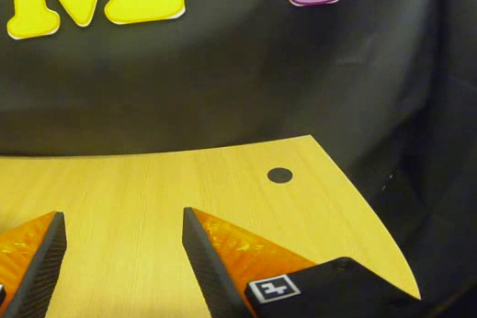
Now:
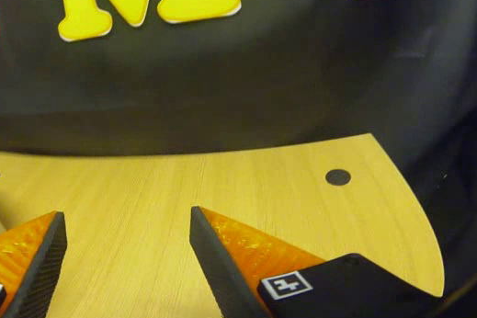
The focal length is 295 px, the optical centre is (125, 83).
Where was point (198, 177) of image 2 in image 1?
[142, 177]
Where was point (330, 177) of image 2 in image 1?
[272, 176]
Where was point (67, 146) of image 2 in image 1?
[11, 146]
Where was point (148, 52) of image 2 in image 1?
[93, 52]
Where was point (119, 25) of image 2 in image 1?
[67, 24]
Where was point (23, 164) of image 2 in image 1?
out of view
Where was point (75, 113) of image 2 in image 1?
[19, 112]
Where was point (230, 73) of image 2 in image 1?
[171, 74]
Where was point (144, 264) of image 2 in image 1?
[93, 260]
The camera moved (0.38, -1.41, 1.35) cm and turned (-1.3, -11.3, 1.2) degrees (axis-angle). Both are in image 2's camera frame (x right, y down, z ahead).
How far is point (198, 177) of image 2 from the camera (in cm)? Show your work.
Same point in image 1: (142, 177)
Lens distortion: too large to triangulate
Depth by eye ~ 57.9 cm
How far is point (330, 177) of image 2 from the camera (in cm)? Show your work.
Same point in image 1: (272, 176)
Lens distortion: too large to triangulate
Depth by eye ~ 45.4 cm
